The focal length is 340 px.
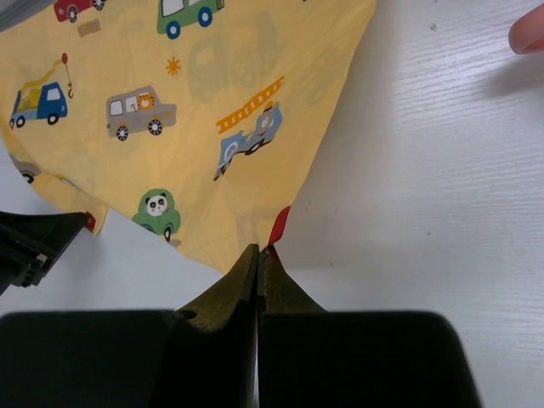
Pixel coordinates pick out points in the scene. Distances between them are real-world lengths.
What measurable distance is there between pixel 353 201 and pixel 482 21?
15.7 cm

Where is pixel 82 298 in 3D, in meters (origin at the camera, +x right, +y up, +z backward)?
(-0.278, -0.134, -0.484)

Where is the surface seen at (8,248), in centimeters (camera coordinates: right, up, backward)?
(-28.3, -4.5, -35.5)

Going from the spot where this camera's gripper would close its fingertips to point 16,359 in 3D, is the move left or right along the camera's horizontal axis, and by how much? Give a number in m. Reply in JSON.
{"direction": "left", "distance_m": 0.019}

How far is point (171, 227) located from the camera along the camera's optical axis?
0.380 m

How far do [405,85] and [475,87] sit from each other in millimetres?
48

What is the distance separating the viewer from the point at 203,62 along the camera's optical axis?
1.109 ft

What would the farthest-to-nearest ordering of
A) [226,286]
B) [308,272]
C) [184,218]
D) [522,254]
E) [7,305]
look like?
1. [7,305]
2. [184,218]
3. [308,272]
4. [522,254]
5. [226,286]

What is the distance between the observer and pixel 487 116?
23.7cm

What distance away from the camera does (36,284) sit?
0.392 m

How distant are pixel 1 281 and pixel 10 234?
51 millimetres

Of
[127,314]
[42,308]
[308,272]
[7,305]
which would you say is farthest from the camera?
[7,305]

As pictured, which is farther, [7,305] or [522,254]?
[7,305]

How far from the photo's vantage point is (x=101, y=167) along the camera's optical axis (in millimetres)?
420

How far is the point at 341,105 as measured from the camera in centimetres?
28.2

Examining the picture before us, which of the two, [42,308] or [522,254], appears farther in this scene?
[42,308]

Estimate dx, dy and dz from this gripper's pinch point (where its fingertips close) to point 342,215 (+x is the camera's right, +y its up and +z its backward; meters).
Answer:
(0.065, 0.011, -0.144)

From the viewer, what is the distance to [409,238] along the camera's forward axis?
0.890 feet

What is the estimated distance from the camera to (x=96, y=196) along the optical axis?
42.9cm

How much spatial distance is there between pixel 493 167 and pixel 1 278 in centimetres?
46.8

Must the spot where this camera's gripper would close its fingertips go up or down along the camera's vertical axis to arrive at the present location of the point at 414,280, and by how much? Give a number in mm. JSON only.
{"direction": "down", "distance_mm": 41}

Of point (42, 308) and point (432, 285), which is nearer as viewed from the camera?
point (432, 285)

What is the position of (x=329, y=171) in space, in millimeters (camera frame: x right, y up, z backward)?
(49, 31, -293)

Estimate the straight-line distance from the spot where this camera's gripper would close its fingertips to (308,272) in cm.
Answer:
17.6

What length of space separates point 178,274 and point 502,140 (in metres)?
0.338

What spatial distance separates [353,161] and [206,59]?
18.0cm

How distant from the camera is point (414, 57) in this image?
9.95 inches
